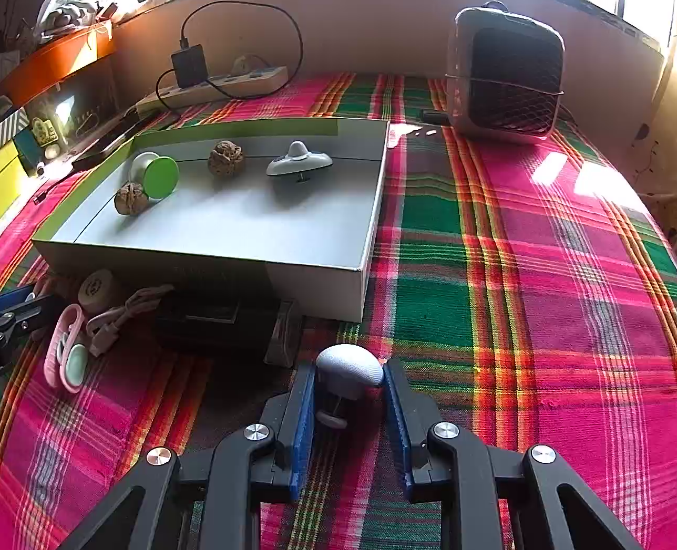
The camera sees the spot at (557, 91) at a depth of 21.4 cm.
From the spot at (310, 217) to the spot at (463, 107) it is 18.1 cm.
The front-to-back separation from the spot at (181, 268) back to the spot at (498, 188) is 7.9 cm.
